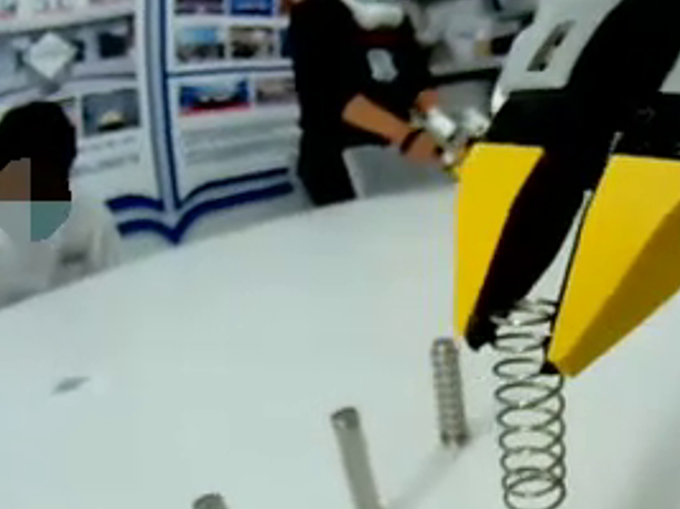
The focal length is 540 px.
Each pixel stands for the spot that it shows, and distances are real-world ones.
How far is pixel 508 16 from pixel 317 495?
142.96 inches

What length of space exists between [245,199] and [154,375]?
2.12 meters

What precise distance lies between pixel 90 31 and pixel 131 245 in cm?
90.6

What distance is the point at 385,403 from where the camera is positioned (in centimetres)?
32.9

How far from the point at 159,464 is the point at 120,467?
0.03 meters

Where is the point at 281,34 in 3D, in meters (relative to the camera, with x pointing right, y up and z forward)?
(-0.348, 1.079, 2.535)

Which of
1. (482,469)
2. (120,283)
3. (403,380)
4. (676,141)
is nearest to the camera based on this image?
(676,141)

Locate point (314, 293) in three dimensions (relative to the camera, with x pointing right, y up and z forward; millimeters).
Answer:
(-29, -44, 610)

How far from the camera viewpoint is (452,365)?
0.26 m

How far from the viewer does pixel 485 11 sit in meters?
3.21

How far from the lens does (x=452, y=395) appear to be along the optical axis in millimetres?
262

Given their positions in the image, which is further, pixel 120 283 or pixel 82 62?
pixel 82 62

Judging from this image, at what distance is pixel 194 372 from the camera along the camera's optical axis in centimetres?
43.4

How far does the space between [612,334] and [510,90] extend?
0.248ft

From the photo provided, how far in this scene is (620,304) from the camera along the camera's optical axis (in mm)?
90

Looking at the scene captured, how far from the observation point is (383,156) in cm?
148.8

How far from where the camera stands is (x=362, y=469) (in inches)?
8.15

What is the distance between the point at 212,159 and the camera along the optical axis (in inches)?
94.27

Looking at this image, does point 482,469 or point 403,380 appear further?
point 403,380

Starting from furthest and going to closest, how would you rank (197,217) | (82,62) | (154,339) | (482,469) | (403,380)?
(197,217), (82,62), (154,339), (403,380), (482,469)

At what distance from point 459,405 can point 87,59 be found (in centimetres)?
220.6

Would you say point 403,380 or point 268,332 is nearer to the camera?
point 403,380

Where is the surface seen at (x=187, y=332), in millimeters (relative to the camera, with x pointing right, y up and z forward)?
(-162, -75, 545)
